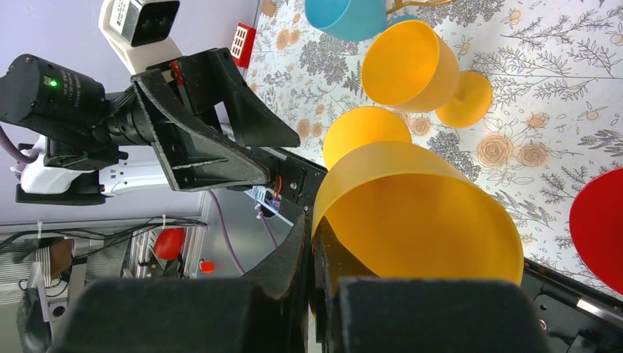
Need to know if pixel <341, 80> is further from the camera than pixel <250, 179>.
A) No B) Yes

B

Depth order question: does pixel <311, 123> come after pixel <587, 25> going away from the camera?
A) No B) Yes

B

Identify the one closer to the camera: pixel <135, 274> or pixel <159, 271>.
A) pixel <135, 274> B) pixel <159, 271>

B

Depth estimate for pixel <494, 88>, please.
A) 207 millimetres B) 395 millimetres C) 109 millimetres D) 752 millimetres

B

